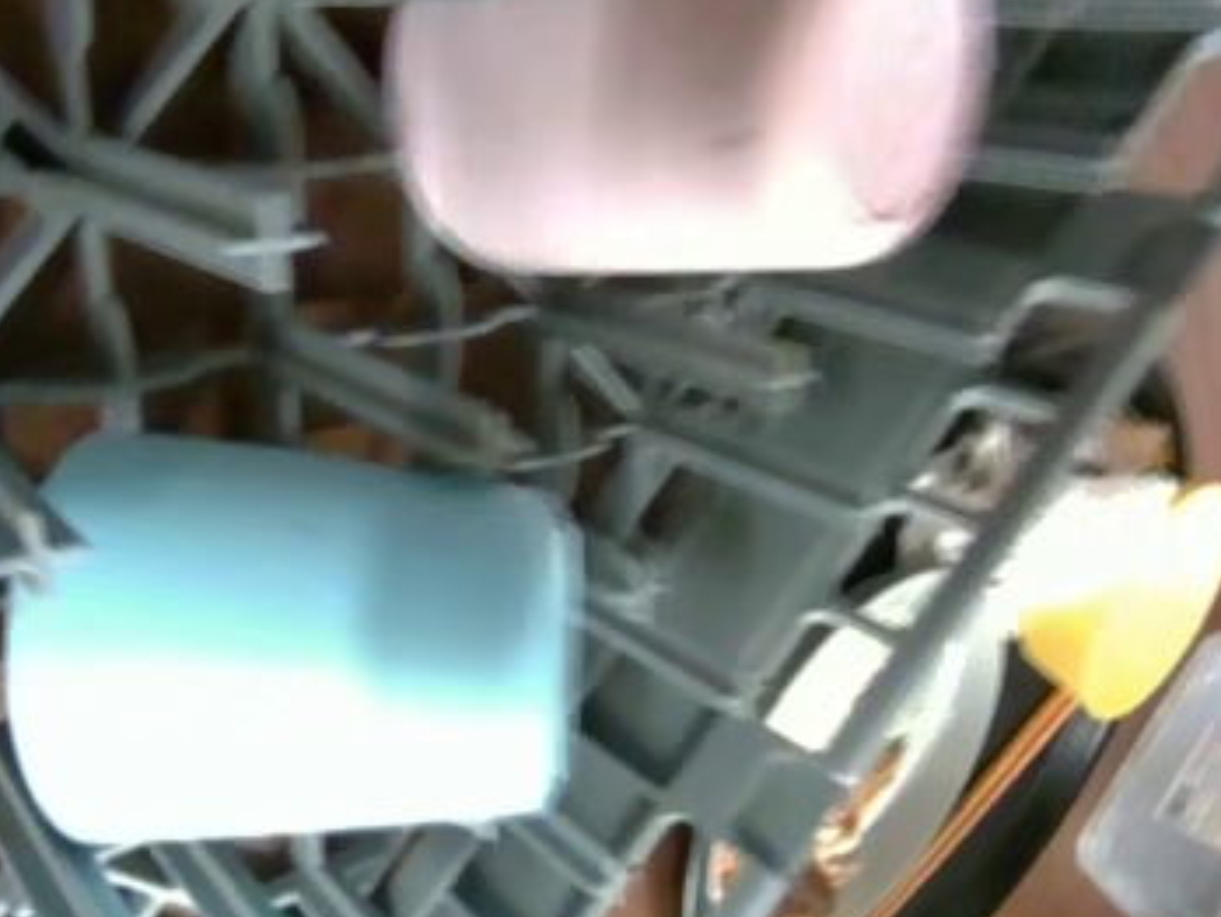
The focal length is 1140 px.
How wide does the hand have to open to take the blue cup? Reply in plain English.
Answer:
Something like 8.9 cm.
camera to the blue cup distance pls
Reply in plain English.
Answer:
17.6 cm or so.
